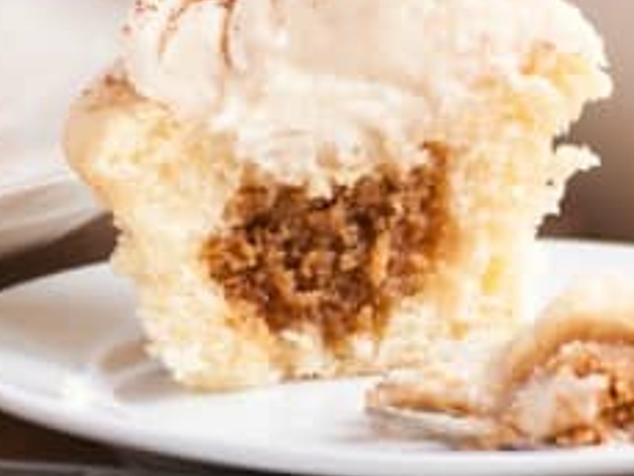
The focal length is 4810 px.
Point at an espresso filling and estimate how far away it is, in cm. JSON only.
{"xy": [330, 250], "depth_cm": 59.7}
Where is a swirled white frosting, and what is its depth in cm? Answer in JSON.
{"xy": [350, 34], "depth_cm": 58.9}
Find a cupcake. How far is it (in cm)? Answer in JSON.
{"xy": [339, 139], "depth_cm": 59.0}
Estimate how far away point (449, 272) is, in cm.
60.2
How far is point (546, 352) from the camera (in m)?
0.570
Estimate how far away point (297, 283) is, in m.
0.596
